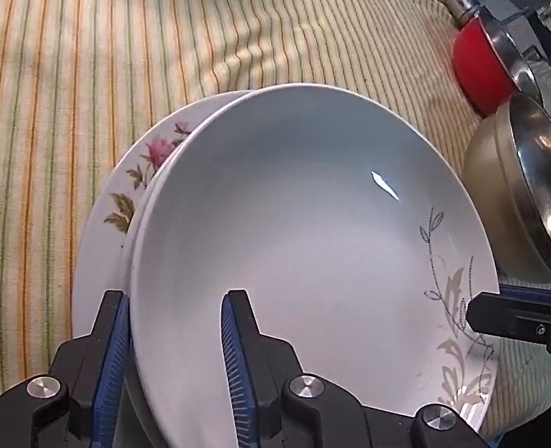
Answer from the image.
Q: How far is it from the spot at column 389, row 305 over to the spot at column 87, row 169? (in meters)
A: I'd say 0.144 m.
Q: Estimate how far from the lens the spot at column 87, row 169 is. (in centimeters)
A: I'd estimate 16.4 cm.
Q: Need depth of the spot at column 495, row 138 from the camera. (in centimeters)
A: Depth: 25.6 cm.
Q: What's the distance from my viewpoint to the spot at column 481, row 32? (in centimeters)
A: That's 32.1 cm.
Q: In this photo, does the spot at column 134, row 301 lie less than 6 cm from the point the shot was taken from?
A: no
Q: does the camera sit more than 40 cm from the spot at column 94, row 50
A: no
